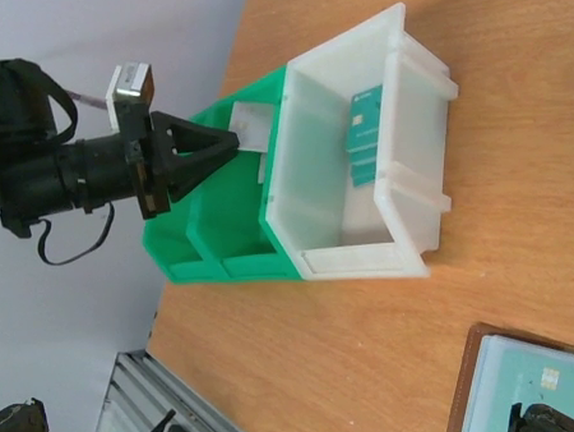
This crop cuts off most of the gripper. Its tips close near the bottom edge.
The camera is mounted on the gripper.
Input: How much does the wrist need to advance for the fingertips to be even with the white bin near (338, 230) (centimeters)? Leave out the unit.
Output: 33.4
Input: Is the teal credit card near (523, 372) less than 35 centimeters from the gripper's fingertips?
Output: yes
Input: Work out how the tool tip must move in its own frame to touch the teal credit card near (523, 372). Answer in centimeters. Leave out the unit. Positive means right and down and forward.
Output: (+14.2, +11.5, +15.9)
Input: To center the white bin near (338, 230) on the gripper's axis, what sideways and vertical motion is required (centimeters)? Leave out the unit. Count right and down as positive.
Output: (+5.2, +10.2)
